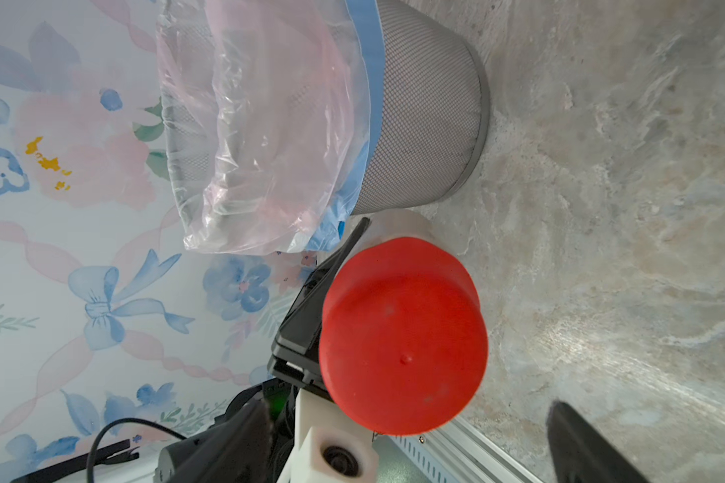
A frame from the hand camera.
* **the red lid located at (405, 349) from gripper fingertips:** 2.5 cm.
